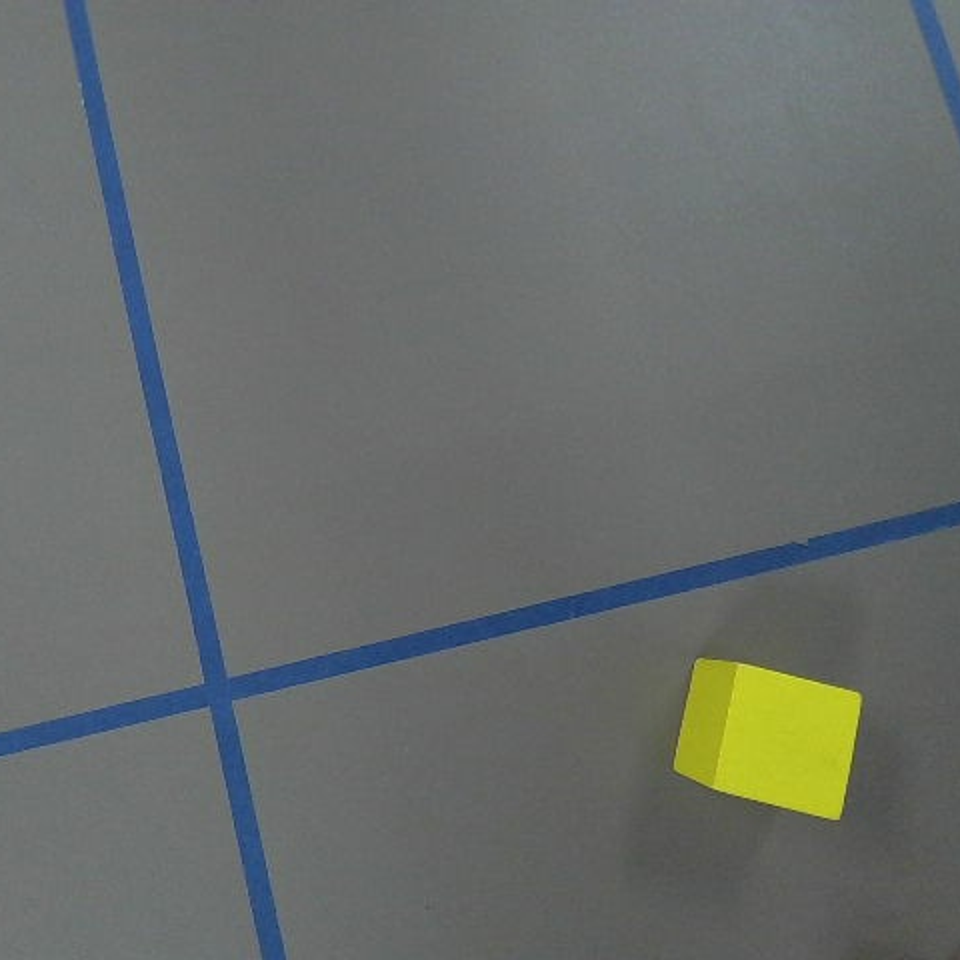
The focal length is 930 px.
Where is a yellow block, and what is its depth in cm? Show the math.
Pixel: (767, 735)
Edges: (753, 799), (784, 675)
Apparent size = sqrt((784 - 753)^2 + (799 - 675)^2) = 128 px
Physical size: about 4.9 cm
Distance = focal length * physical size / apparent size = 930 * 4.9 / 128 = 35.6 cm
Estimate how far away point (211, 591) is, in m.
0.417
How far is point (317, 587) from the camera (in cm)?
41.6
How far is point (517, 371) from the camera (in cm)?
42.7
